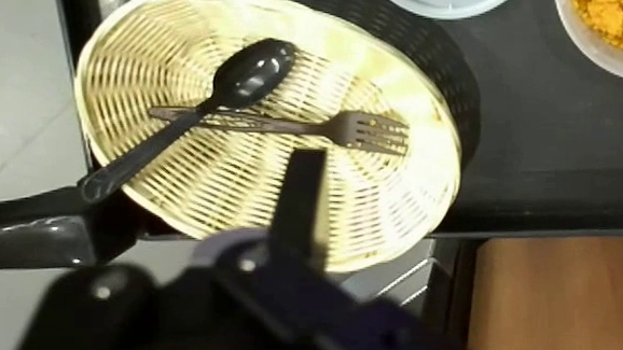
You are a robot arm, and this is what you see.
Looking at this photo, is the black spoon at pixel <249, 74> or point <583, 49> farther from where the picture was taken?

The more distant is the black spoon at pixel <249, 74>.

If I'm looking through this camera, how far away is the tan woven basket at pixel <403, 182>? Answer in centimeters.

Approximately 51 centimeters.

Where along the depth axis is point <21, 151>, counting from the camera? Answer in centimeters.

Depth: 162 centimeters.

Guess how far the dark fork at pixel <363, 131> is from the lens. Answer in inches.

Looks like 20 inches.

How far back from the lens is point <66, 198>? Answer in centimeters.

Somewhere near 53 centimeters.

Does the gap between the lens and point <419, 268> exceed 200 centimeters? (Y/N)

N

